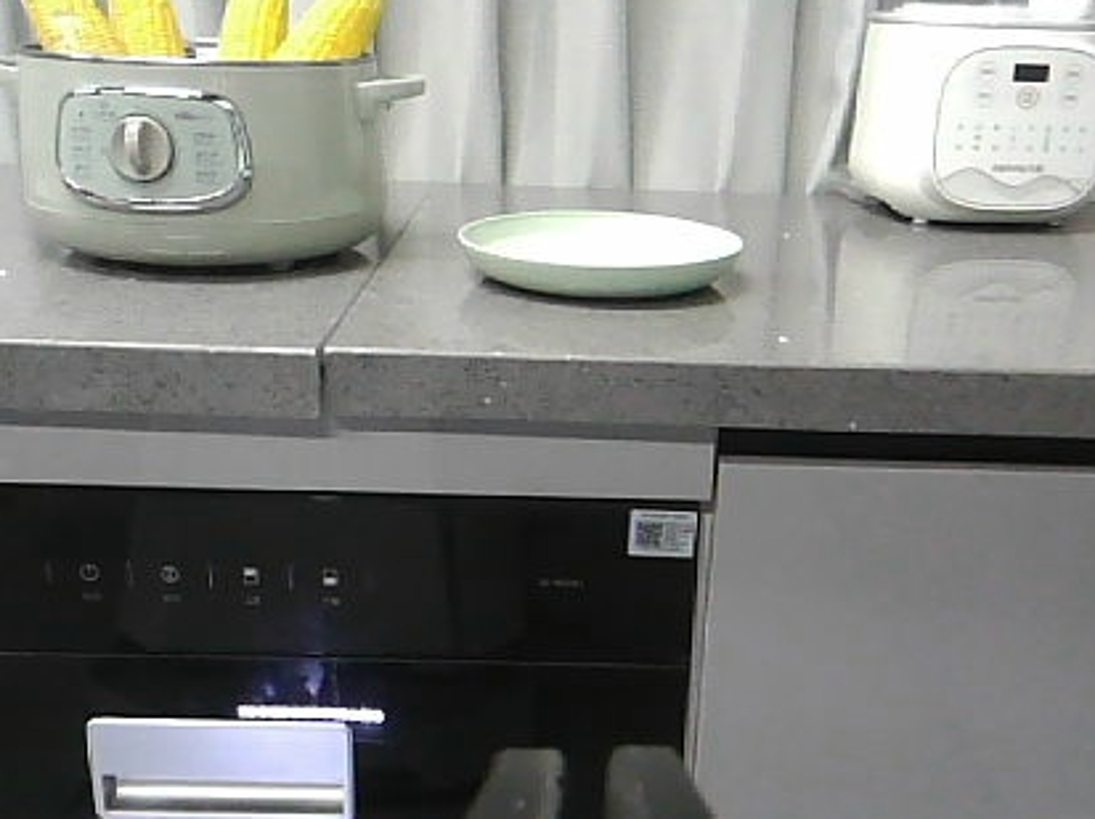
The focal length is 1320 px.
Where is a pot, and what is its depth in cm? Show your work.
Location: (194, 160)
Edge pixels: (20, 154), (380, 163)
Apparent span = √((380 − 20)² + (163 − 154)²) = 360 px
Physical span ≈ 23.1 cm
Depth = focal length × physical span ÷ apparent span = 1320 × 23.1 ÷ 360 = 84.7 cm
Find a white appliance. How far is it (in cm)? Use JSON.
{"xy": [990, 49], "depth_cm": 108.2}
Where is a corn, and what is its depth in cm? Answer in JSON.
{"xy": [335, 30], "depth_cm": 90.3}
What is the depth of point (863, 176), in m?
1.217
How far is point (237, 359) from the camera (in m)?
0.723
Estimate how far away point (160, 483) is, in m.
0.764
